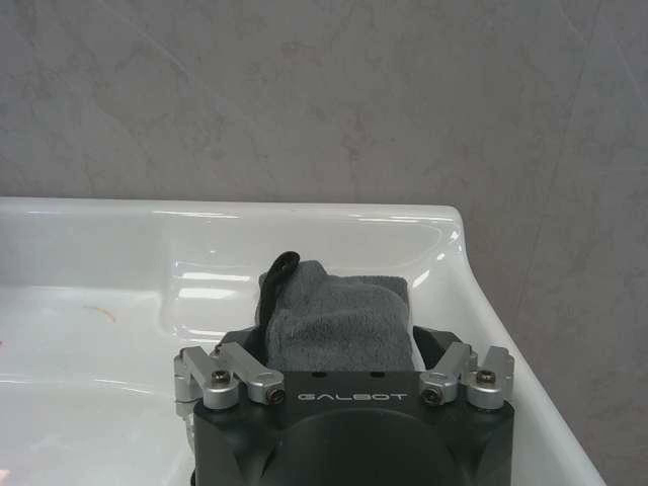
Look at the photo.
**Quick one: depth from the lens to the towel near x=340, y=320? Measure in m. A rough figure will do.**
0.20

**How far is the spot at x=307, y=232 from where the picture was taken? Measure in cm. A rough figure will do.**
29

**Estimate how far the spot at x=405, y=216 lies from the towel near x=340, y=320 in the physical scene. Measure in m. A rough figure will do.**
0.12

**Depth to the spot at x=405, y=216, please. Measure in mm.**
292

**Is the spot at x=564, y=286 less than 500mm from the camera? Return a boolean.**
true

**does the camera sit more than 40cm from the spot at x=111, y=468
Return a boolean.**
false

